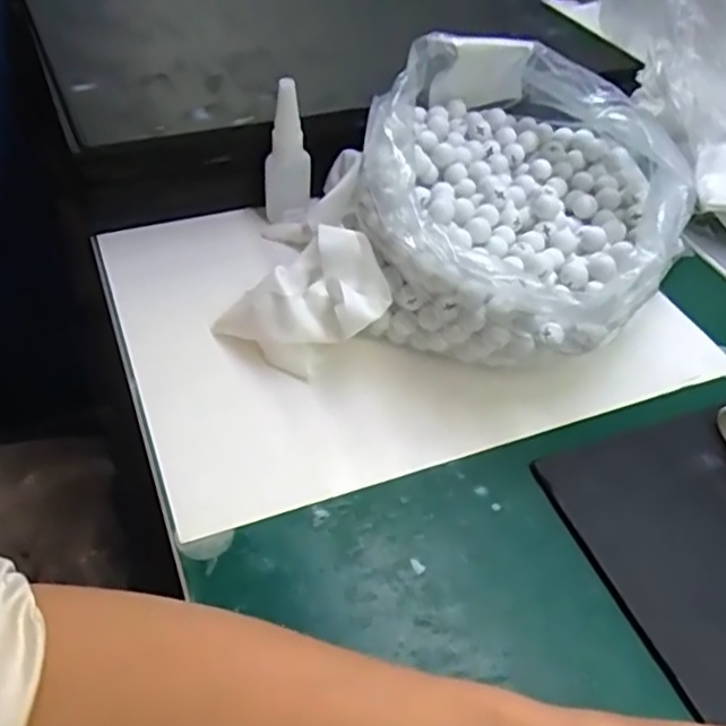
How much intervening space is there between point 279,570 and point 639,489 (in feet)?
0.664

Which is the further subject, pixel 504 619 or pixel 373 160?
pixel 373 160

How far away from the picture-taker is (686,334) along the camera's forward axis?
495mm

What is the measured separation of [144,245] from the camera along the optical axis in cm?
52.9

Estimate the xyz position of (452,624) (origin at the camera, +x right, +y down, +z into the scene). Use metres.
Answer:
(0.043, 0.126, 0.345)

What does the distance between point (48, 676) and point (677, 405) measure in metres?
0.382

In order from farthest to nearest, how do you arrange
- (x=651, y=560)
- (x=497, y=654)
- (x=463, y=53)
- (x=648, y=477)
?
1. (x=463, y=53)
2. (x=648, y=477)
3. (x=651, y=560)
4. (x=497, y=654)

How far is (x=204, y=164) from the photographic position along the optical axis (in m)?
0.521

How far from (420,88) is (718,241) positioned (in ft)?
0.912

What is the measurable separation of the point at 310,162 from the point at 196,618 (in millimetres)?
351

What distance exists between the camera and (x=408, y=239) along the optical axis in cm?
40.9

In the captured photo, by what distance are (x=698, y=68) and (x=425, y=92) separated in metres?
0.215

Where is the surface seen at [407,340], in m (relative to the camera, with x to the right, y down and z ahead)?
(0.028, -0.014, 0.458)

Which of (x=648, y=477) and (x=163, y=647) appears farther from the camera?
(x=648, y=477)

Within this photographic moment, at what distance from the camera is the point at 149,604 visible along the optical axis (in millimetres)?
299

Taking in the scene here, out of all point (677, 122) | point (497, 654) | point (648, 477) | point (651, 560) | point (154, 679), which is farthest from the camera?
point (677, 122)

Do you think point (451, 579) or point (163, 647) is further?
point (451, 579)

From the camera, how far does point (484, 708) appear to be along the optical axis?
25.3 centimetres

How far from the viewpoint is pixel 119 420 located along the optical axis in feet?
3.498

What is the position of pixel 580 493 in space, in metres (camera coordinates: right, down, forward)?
(0.121, 0.072, 0.399)

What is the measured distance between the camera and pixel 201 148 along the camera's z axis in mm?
509

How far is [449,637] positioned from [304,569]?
0.253ft

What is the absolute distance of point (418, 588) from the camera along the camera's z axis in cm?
35.8
